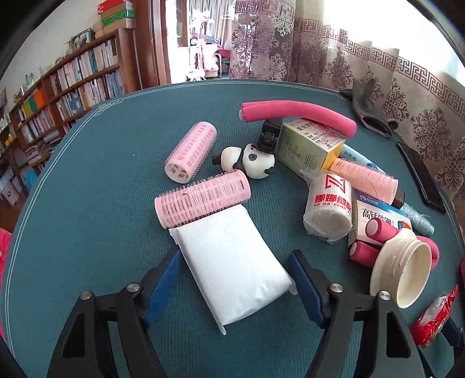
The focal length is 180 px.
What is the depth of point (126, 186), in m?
0.161
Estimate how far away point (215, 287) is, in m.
0.093
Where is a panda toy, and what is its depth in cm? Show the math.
Position in the image: (257, 164)
Opposite edges: (221, 153), (273, 166)
Size in pixels = sqrt((273 - 221)^2 + (166 - 153)^2) = 54 px
Physical size ≈ 4.8 cm
Distance = focal length * physical size / size in pixels = 180 * 4.8 / 54 = 16.0 cm
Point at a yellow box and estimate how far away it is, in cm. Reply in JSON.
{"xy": [309, 144], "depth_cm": 14.0}
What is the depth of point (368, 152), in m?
0.211
